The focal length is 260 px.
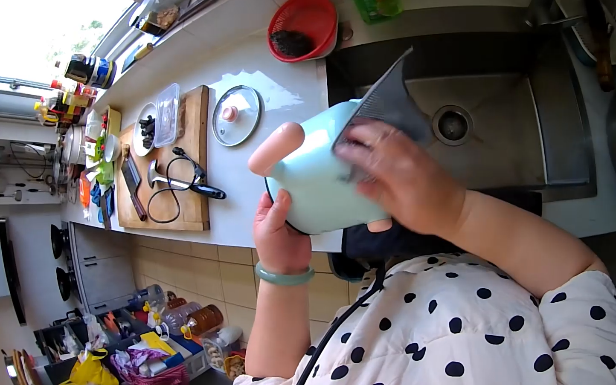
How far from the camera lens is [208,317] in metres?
1.60

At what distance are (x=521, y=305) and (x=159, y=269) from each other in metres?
2.52

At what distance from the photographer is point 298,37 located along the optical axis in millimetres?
500

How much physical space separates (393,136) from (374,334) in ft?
0.70

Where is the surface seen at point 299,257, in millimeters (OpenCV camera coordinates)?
(-12, 81, 323)

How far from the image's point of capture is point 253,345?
0.31m

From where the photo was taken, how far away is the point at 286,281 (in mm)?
306

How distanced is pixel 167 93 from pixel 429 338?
2.692ft

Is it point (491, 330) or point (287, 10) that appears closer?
point (491, 330)

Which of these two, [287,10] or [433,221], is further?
[287,10]

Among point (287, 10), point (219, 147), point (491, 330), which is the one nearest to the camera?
point (491, 330)

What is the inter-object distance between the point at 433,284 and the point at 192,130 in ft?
2.20

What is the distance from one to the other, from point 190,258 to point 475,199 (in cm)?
203.2

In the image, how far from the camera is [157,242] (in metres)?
1.98

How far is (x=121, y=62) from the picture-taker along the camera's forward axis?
2.365 ft

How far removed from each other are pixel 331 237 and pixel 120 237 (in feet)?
8.45

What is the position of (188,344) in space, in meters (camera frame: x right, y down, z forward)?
(-0.899, 1.099, 1.539)

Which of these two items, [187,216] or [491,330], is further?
[187,216]

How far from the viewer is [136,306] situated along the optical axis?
1860mm

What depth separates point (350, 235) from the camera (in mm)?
492

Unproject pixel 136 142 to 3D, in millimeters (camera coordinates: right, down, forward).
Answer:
(-611, -171, 773)

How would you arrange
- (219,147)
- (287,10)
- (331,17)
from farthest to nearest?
1. (219,147)
2. (287,10)
3. (331,17)

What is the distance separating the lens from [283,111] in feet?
1.87
